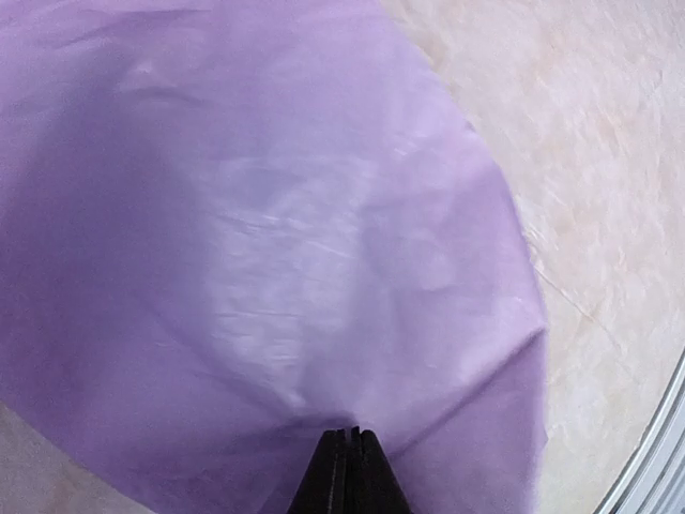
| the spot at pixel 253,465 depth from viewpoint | 12.4 cm |
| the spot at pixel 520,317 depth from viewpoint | 14.5 cm |
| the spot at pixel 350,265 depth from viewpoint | 13.7 cm |
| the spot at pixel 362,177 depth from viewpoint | 13.9 cm |
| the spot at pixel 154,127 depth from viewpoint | 13.1 cm |
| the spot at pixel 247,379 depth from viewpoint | 12.7 cm |
